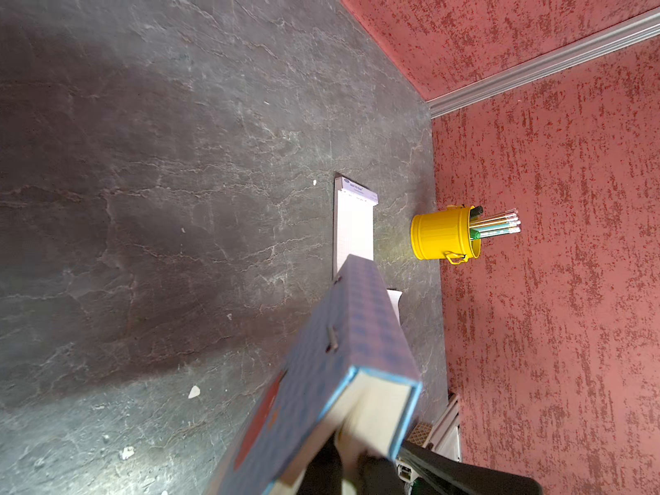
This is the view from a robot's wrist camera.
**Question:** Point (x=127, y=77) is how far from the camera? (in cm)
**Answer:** 21.2 cm

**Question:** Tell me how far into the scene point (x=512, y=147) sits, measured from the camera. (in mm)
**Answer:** 647 mm

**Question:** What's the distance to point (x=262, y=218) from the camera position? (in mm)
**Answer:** 292 mm

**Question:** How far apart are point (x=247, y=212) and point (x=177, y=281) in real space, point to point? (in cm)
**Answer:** 8.7 cm

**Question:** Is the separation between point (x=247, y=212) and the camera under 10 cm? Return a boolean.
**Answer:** False

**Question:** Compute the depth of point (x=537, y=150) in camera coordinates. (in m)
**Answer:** 0.614 m

